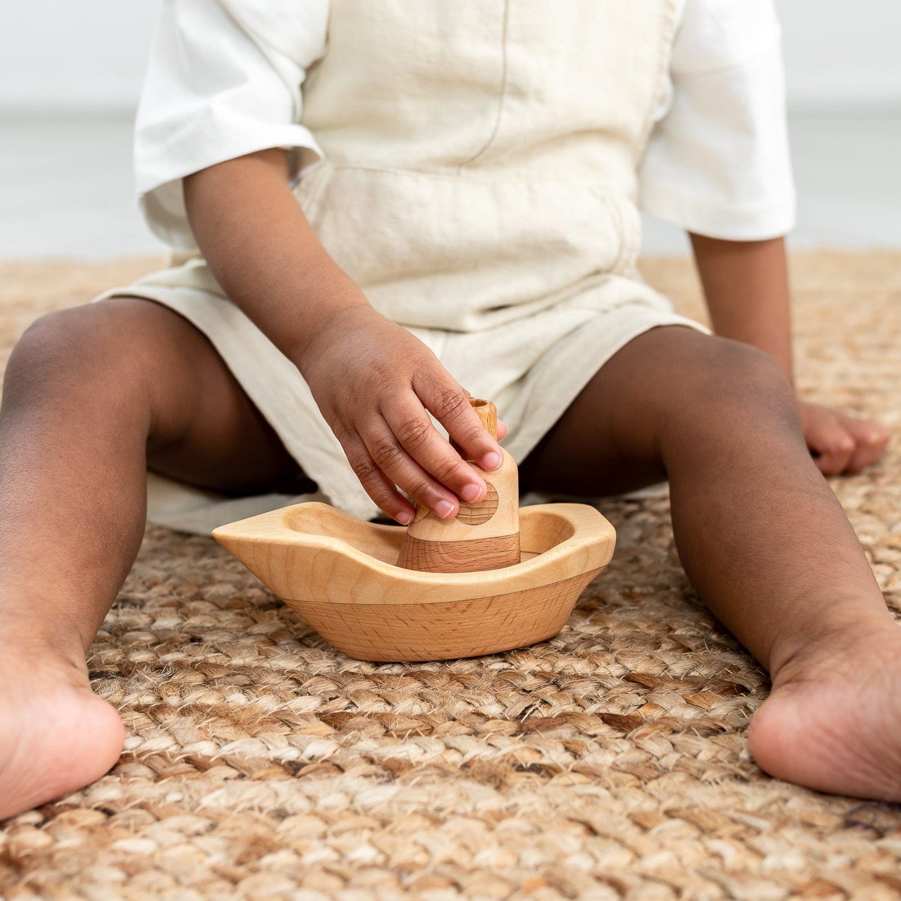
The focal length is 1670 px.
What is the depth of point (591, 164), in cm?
97.8
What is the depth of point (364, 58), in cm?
92.2
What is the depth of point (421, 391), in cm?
76.0
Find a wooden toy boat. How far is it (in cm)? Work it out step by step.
Location: (405, 576)
Endpoints: (250, 571), (607, 563)
Apparent size = sqrt((607 - 250)^2 + (571 - 563)^2) = 357 px
Actual size: about 16.0 cm
Depth = focal length * actual size / apparent size = 1670 * 16.0 / 357 = 74.8 cm
